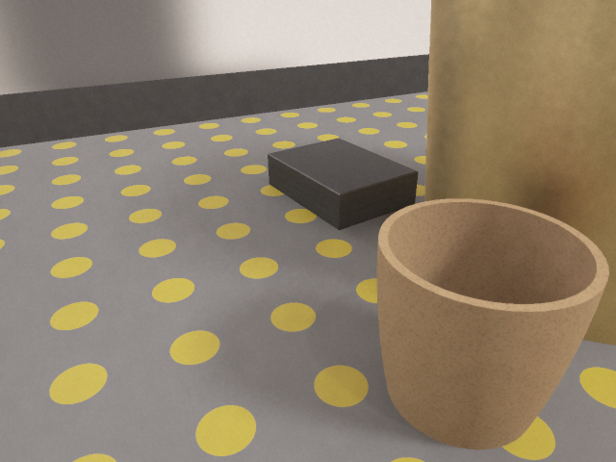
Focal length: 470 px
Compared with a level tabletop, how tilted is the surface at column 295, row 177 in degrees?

89

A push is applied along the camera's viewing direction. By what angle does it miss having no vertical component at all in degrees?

29

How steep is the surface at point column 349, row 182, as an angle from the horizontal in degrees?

0

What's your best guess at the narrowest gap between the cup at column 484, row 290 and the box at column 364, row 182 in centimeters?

9.9

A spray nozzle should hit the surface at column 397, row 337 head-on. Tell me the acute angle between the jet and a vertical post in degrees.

85

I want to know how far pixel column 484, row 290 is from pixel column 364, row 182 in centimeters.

12.4

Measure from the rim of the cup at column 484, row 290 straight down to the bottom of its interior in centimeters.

6.0

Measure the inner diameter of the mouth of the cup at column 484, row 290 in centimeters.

6.2

